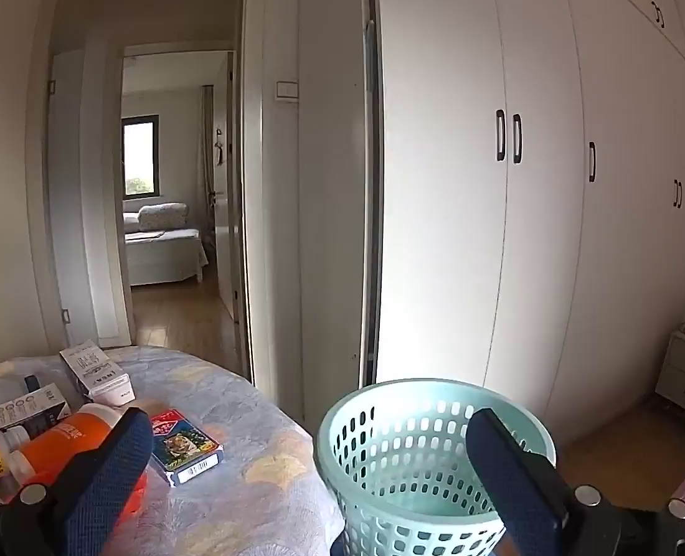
Has the surface at (580, 422) got more than 290 centimetres of space between it and the camera? Reply YES or NO.
Answer:
NO
Determine whether the surface at (339, 285) or the surface at (222, 289) is closer to the camera.
Answer:
the surface at (339, 285)
At what distance from the camera does the surface at (105, 86) appear? Roughly is fine. Spell it out.
Answer:
one hundred eighty-seven centimetres
What is the distance between the camera and the surface at (525, 152)? Roughly is fine. Spell it out.
Answer:
eighty-six centimetres
Find the depth of the surface at (584, 218). Roughly is fine. Spell it out.
Answer:
one hundred centimetres
